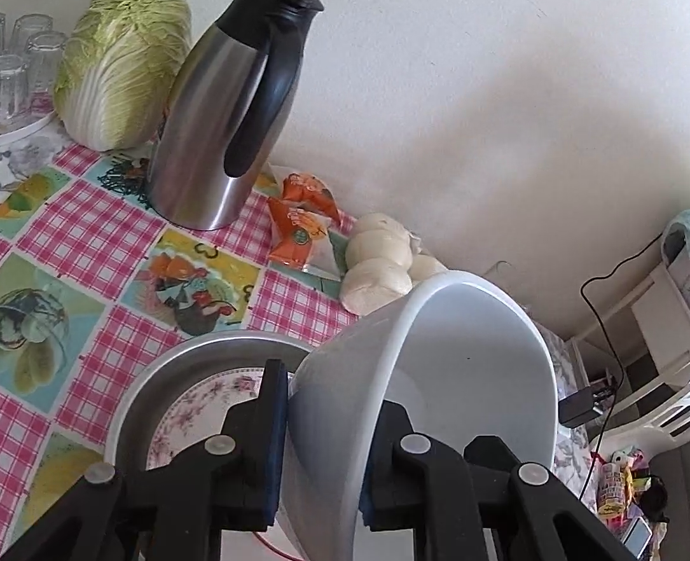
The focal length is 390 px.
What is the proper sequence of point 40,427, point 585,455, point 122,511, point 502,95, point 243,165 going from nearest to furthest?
1. point 122,511
2. point 40,427
3. point 243,165
4. point 502,95
5. point 585,455

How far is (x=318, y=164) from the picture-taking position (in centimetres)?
57.1

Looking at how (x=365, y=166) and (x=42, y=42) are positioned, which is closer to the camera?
(x=42, y=42)

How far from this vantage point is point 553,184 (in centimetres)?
55.9

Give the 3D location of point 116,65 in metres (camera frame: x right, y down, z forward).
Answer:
(-0.218, -0.210, 0.289)

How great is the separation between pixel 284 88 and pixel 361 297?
242 mm

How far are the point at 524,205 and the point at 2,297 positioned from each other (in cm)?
70.4

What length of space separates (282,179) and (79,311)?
33.7cm

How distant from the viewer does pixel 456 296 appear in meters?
0.122

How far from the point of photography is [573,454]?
53.6cm

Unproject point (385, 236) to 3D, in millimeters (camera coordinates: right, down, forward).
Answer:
(49, -53, 464)

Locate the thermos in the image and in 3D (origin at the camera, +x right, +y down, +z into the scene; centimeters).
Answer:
(225,107), at (-10.5, -15.5, 31.3)

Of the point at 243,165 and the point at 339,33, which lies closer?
the point at 243,165

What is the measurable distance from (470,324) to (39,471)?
0.293 m

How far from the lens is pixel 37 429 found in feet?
0.677

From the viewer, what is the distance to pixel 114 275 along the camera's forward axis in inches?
12.45

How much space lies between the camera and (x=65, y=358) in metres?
0.252

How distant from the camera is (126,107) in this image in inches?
13.23
